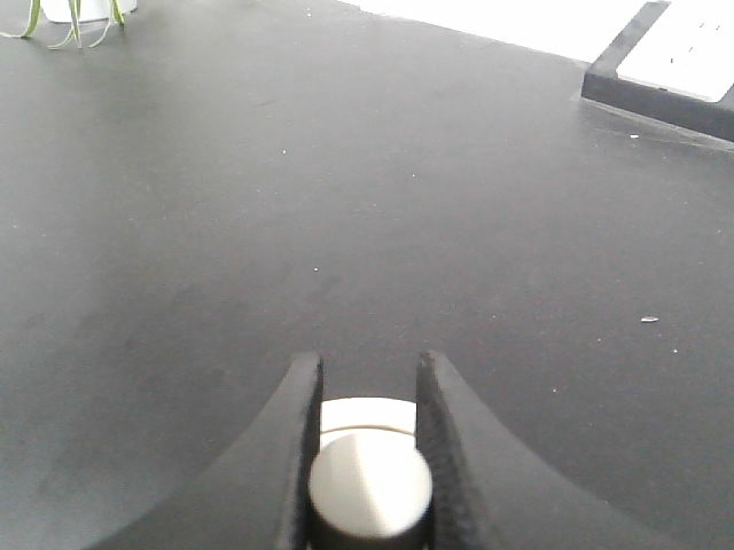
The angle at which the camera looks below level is 37 degrees.
